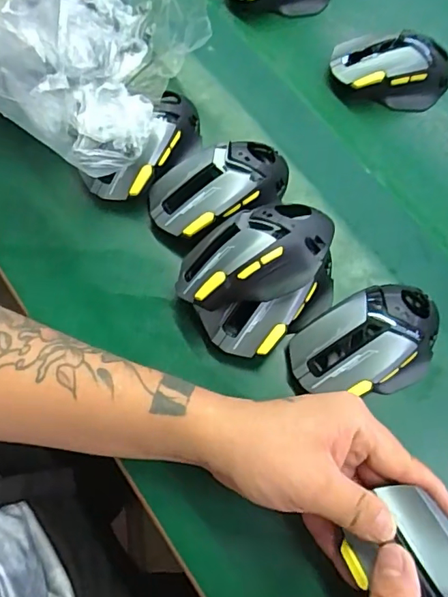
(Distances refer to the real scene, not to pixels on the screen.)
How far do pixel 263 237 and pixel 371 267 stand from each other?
111mm

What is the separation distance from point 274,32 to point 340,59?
8.3cm

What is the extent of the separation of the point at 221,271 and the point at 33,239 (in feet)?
0.565

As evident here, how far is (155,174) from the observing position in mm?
396

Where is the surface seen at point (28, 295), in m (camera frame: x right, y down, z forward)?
(-0.150, -0.002, 0.387)

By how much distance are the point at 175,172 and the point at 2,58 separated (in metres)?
0.149

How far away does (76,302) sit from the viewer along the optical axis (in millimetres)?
388

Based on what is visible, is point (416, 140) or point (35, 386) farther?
point (416, 140)

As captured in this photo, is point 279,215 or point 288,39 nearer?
point 279,215

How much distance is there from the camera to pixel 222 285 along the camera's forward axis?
33.9 cm

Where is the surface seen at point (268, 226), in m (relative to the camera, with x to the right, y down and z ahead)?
(0.030, -0.049, 0.343)

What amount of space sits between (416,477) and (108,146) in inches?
12.16

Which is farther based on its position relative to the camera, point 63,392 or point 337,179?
point 337,179

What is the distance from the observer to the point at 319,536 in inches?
12.47

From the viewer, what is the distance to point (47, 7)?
0.347 metres

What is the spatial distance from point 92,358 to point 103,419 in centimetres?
3.9

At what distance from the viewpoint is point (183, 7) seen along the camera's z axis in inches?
15.70

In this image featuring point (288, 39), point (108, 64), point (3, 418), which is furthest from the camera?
point (288, 39)

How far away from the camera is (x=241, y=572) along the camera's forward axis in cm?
33.2

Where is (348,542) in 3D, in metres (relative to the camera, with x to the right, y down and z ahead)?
(0.075, 0.147, 0.306)

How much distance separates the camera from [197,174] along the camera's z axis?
387mm

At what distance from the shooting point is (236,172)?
387mm

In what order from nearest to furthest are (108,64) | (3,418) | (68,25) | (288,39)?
(3,418), (68,25), (108,64), (288,39)
